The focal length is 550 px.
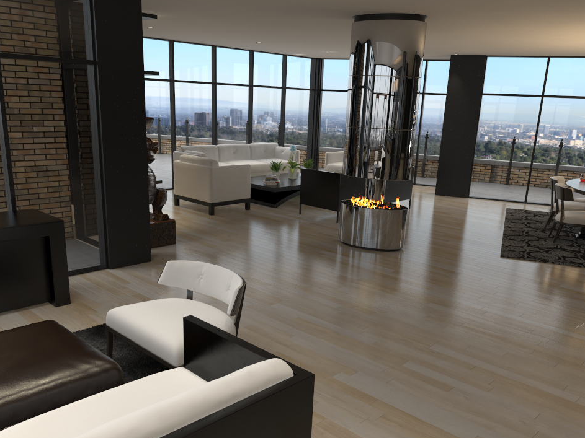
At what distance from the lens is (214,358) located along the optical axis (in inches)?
96.7

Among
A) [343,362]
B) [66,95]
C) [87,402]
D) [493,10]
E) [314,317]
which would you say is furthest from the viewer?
[493,10]

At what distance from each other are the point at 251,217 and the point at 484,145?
17.4 feet

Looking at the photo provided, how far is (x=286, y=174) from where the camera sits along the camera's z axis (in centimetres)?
1102

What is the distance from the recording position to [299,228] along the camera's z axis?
26.0 ft

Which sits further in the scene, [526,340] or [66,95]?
[66,95]

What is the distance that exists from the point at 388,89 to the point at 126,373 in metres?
4.42

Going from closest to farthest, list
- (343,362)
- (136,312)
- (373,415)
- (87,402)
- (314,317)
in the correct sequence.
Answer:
(87,402), (373,415), (136,312), (343,362), (314,317)

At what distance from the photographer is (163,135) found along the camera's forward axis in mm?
10592

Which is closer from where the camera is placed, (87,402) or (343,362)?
(87,402)

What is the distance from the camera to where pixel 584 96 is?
33.4 ft

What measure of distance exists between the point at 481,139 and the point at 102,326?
352 inches

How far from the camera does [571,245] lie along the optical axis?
7.45 metres

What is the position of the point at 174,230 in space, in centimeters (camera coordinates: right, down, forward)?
(-145, 15, 675)

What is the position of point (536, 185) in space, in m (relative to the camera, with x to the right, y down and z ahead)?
(4.78, -0.65, 10.77)

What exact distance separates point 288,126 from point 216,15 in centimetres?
601

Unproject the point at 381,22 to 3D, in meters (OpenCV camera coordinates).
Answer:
(1.00, -2.19, 6.34)

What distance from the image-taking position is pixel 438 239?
7.58 meters

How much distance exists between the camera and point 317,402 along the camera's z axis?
326 centimetres

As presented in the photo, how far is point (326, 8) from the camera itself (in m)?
6.16

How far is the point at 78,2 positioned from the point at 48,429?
4.28 metres

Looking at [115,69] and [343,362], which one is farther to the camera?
[115,69]

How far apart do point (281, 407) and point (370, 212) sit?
4957 mm
